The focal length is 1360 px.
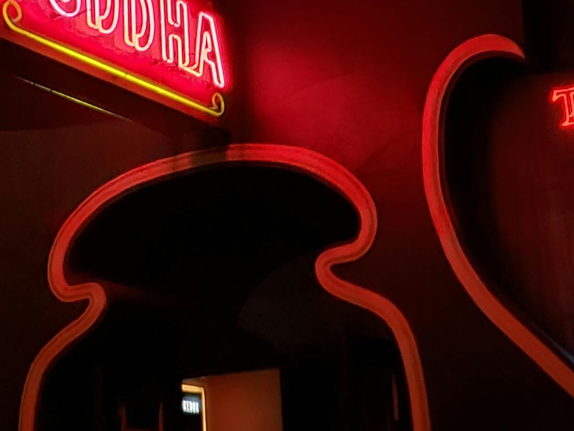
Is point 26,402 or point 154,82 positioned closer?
point 154,82

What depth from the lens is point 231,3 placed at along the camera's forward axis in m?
8.27

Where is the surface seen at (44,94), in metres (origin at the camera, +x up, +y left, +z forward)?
(0.78, 1.55, 8.80)

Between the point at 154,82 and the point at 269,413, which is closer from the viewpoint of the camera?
the point at 154,82

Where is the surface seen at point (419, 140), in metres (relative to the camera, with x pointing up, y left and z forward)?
(0.42, -0.74, 7.55)

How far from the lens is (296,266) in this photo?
29.4 feet

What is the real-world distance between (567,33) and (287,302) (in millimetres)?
2616

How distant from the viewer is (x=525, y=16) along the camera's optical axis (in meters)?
7.42

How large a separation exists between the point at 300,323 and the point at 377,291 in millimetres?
1348

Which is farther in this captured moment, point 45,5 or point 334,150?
point 334,150

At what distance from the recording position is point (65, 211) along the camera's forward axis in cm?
857

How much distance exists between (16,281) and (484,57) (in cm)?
331

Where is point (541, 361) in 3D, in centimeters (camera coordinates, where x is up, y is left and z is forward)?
(-75, -132, 702)

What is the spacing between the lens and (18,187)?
8.79m

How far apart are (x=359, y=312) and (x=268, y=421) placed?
1.12 meters

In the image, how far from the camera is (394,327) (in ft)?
24.5

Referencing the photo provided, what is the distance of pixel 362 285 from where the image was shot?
7610 millimetres

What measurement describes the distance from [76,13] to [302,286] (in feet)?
9.51

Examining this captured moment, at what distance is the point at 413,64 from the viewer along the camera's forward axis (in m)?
7.65

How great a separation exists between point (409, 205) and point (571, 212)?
89 centimetres

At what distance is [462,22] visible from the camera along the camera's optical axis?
754 cm
